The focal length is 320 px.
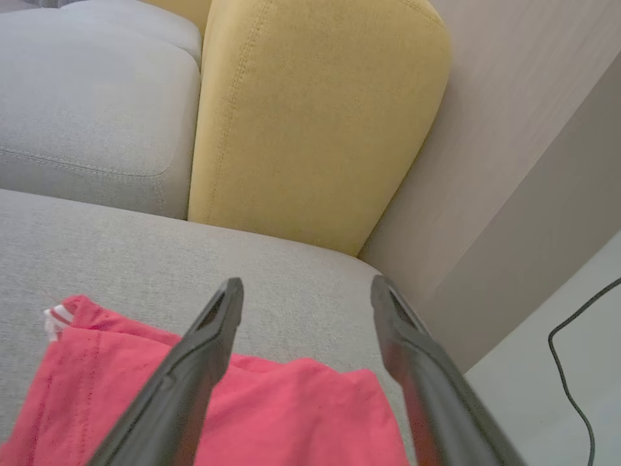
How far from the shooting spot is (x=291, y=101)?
402mm

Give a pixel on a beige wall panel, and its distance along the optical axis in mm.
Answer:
[508, 161], 400 mm

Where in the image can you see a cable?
[599, 295]

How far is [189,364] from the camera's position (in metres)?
0.073

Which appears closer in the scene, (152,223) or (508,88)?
(152,223)

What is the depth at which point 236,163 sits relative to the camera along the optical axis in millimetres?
445

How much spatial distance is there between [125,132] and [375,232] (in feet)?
1.487

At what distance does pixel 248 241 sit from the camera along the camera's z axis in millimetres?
362

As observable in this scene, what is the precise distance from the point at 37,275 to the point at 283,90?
31.2cm

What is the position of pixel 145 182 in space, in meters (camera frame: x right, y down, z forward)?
(-0.245, -0.074, 0.473)

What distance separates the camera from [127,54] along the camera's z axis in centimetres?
87.1

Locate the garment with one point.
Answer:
(81, 381)

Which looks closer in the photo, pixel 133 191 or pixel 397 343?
pixel 397 343

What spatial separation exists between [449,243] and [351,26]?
0.298m

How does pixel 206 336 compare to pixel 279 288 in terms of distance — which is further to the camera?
pixel 279 288

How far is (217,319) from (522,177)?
408 mm

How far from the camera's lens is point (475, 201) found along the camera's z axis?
1.408 ft

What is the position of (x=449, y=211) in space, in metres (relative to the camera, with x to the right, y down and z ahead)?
(0.197, -0.030, 0.462)

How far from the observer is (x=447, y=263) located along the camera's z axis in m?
0.448

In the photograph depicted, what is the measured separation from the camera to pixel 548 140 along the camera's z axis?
1.187 feet
